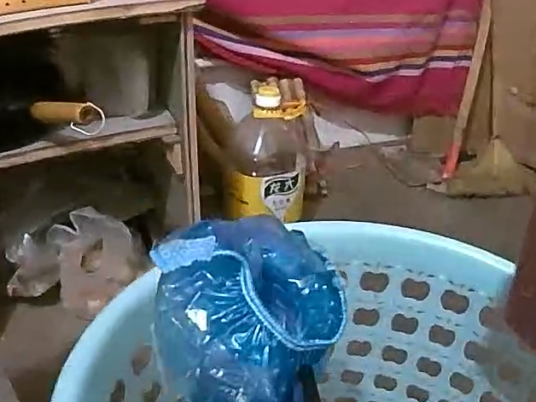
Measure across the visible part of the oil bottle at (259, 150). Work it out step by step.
True size ≈ 15.5 cm
Opposite edges: (229, 148), (304, 154)
Size in the image = √((304 − 229)² + (154 − 148)²) = 75 px
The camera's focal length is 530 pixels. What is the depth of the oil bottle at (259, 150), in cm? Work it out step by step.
Distance = focal length × true size ÷ size in the image = 530 × 15.5 ÷ 75 = 109.5 cm
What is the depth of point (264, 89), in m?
1.01
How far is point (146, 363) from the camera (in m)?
0.23
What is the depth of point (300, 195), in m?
1.10
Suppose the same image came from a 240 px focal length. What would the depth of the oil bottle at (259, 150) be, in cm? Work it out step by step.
Distance = focal length × true size ÷ size in the image = 240 × 15.5 ÷ 75 = 49.6 cm
